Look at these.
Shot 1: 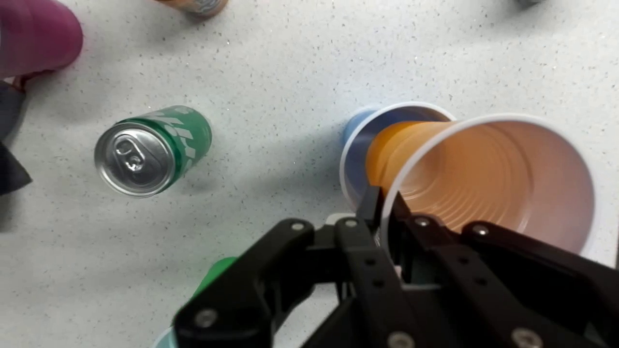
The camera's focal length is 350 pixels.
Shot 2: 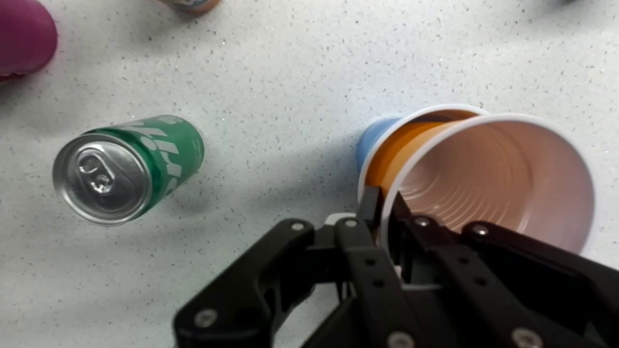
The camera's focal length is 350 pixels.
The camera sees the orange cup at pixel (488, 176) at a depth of 8 inches.
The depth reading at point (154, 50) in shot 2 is 11 inches.
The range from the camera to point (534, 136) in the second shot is 6 inches.
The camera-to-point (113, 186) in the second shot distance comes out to 8 inches.
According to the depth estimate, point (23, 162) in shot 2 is 12 inches from the camera.
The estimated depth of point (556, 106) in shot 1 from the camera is 14 inches.
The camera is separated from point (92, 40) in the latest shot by 11 inches.
